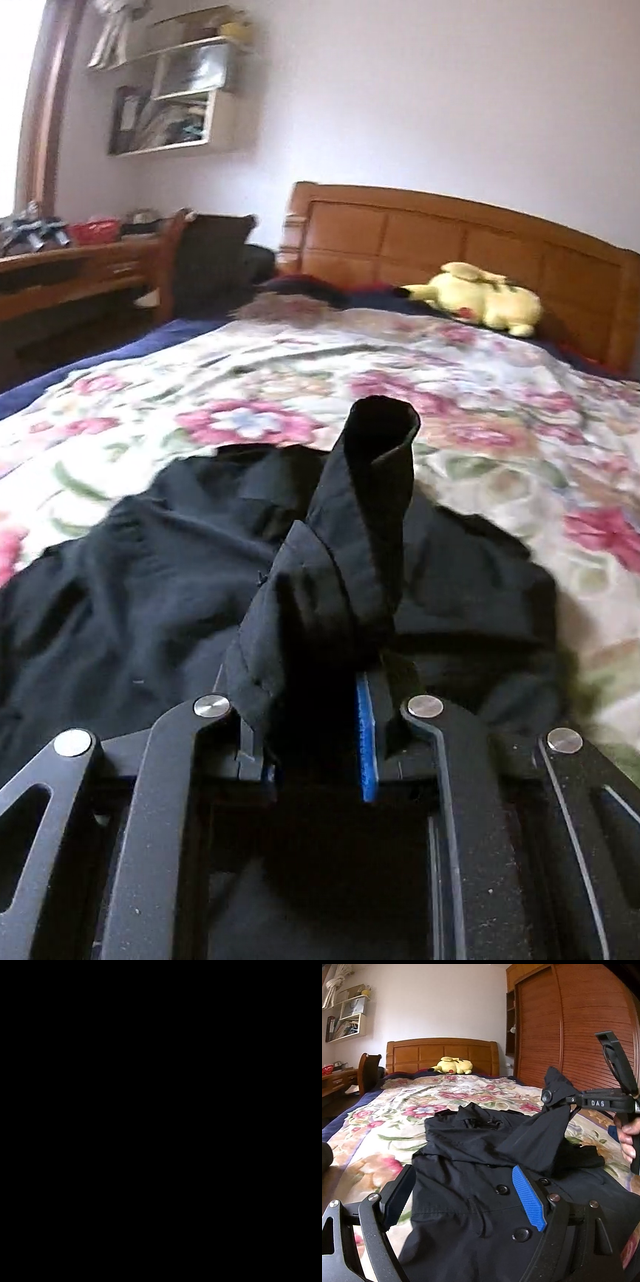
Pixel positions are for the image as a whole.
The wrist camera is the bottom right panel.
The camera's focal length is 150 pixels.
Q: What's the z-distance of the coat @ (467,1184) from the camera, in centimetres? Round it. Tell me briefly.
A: The coat @ (467,1184) has a depth from the camera of 25 cm.
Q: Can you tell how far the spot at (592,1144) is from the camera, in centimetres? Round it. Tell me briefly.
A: Along the camera's viewing axis, the spot at (592,1144) is 43 cm out.
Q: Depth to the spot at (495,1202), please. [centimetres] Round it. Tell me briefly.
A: Looking through the camera, the spot at (495,1202) is about 21 cm away.
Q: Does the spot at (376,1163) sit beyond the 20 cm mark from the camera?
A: yes
